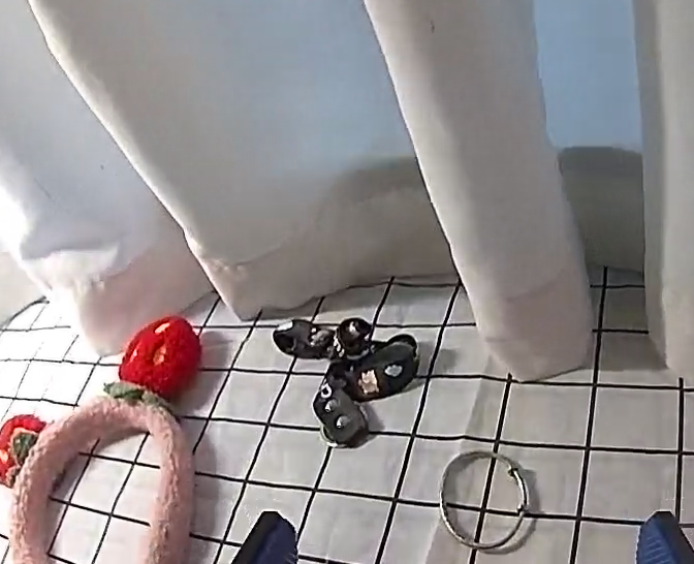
- What's the depth of pixel (1, 110) in this frame?
A: 35.5 centimetres
B: 19.2 centimetres
C: 65.7 centimetres
D: 121.3 centimetres
- A: 35.5 centimetres
- What depth would a depth sensor at the camera report for pixel (451, 484)?
A: 56.3 centimetres
B: 104.4 centimetres
C: 30.4 centimetres
D: 193.4 centimetres
- C: 30.4 centimetres
- Which of these two is further from the camera: pixel (559, 484), pixel (171, 450)?
A: pixel (559, 484)
B: pixel (171, 450)
- B: pixel (171, 450)
- Can you tell how far pixel (518, 372) is from the camera?
A: 33.2 centimetres
B: 17.3 centimetres
- A: 33.2 centimetres
- How far are pixel (171, 450) and pixel (559, 484) from each other?
A: 86.6 centimetres
B: 21.7 centimetres
C: 43.4 centimetres
D: 10.9 centimetres
- B: 21.7 centimetres
- In this photo, does pixel (470, 200) lie less than 60 centimetres from the point the shot was taken from?
A: Yes
B: No
- A: Yes
- Depth of pixel (506, 530) from the viewer?
A: 13.9 centimetres
B: 27.6 centimetres
- B: 27.6 centimetres
